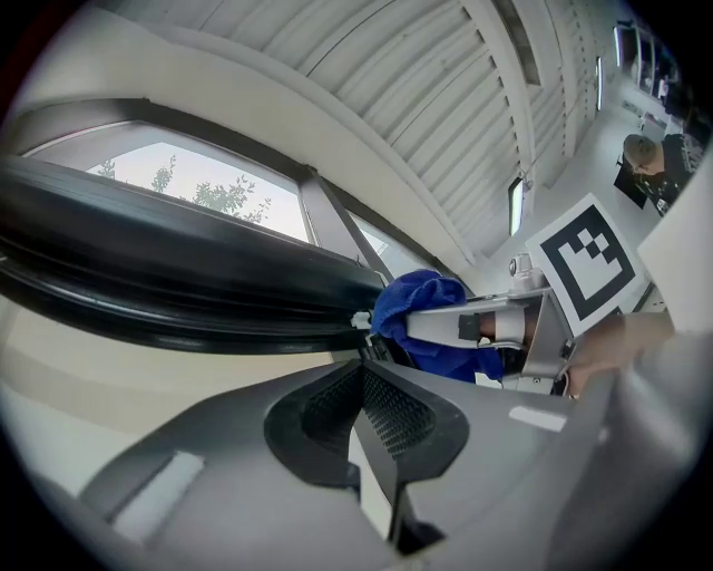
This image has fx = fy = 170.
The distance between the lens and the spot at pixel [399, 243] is 132.9 centimetres.
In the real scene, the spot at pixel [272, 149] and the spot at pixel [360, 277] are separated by 88.1 centimetres, point to point.
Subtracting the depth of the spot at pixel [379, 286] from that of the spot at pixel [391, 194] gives 87.4 centimetres.
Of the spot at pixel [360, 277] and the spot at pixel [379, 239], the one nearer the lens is the spot at pixel [360, 277].
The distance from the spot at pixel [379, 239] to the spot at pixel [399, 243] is 20.3 centimetres.
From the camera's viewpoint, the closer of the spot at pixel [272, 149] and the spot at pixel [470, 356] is the spot at pixel [470, 356].
